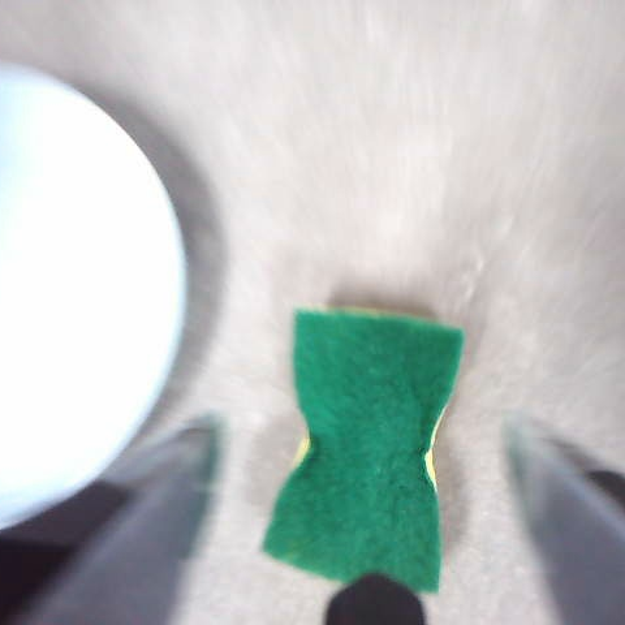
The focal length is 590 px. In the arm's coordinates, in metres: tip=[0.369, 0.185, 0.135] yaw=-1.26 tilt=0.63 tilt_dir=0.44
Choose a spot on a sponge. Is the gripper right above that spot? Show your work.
Sponge: at (357, 511)
Where the gripper would land: (383, 439)
Error right in the image ≈ -0.010 m
Error up in the image ≈ -0.025 m
Image right, in the arm's axes = (cos(yaw), sin(yaw)) = (cos(-1.26), sin(-1.26)) = (0.306, -0.952)
Image up, in the arm's axes = (-sin(yaw), cos(yaw)) = (0.952, 0.306)
Move = error right × image right + error up × image up = -0.010 × (0.306, -0.952) + (-0.025) × (0.952, 0.306) = (-0.027, 0.002) m
Goal = tip + move = (0.369, 0.185) + (-0.027, 0.002) = (0.342, 0.187) m
Length of the move = √((-0.027)² + 0.002²) = 0.027 m
Lined up (within 0.02 m)? 0.027 ≥ 0.02, so no
